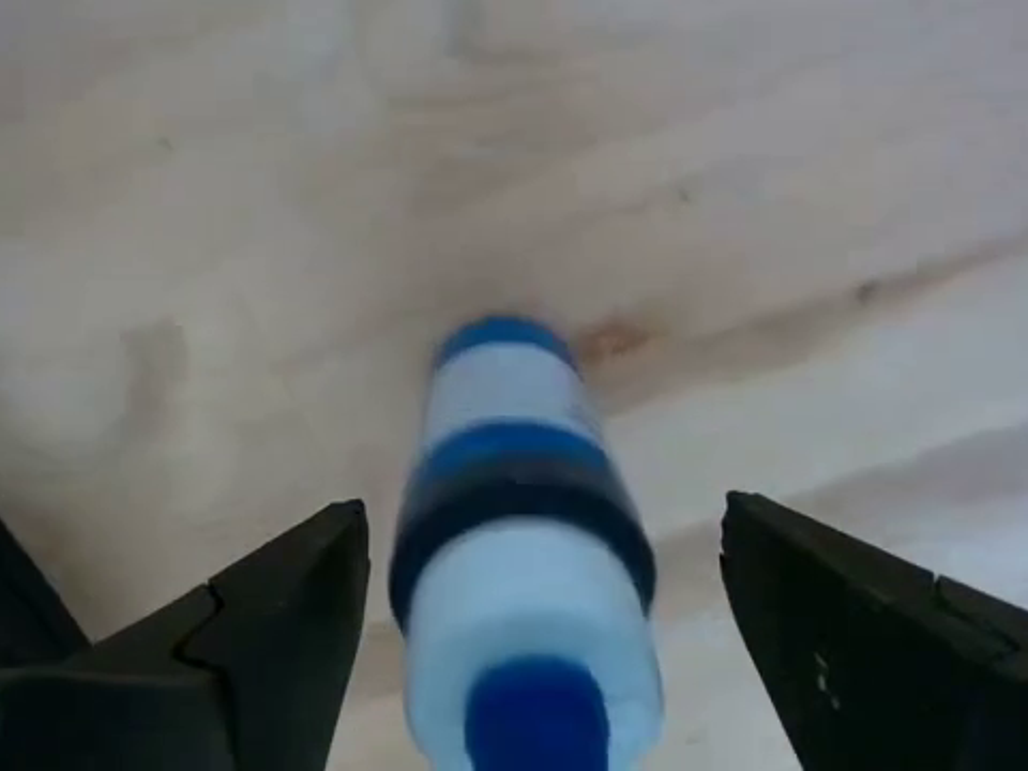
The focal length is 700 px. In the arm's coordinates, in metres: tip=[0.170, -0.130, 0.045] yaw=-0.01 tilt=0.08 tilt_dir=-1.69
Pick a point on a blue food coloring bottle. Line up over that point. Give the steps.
Blue food coloring bottle: at (519, 549)
Where the gripper would land: (540, 512)
Offset right in the picture ~ -0.004 m
Offset up in the picture ~ 0.010 m (measured parallel to the ground, though from here the point appears below the landing spot)
Picture right, in the arm's axes = (cos(yaw), sin(yaw)) = (cos(-0.01), sin(-0.01)) = (1.000, -0.010)
Picture up, in the arm's axes = (-sin(yaw), cos(yaw)) = (0.010, 1.000)
Move = offset right * picture right + offset up * picture up = -0.004 * (1.000, -0.010) + 0.010 * (0.010, 1.000) = (-0.004, 0.010) m
Goal = tip + move = (0.170, -0.130) + (-0.004, 0.010) = (0.166, -0.120) m
Length of the move = sqrt((-0.004)**2 + 0.010**2) = 0.011 m
Already lined up (within 0.02 m)? 0.011 < 0.02, so yes
